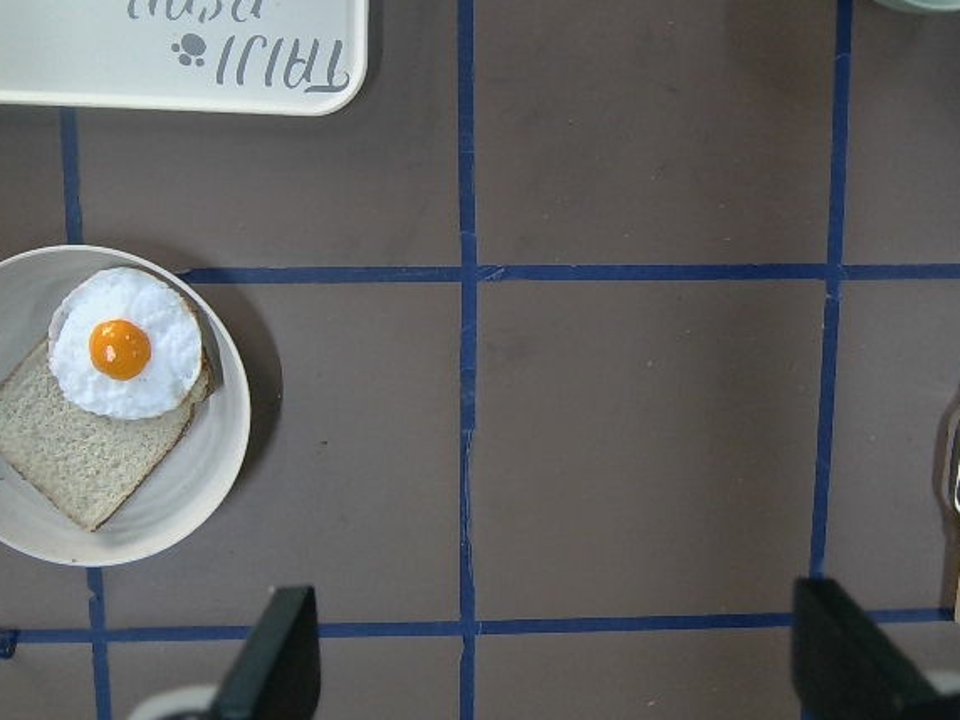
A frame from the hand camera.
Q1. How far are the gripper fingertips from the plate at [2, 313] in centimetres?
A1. Approx. 44.7 centimetres

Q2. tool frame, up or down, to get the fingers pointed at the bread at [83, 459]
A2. Down

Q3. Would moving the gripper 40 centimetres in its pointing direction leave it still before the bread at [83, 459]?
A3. No

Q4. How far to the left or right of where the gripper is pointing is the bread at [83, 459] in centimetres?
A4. Left by 26.7 centimetres

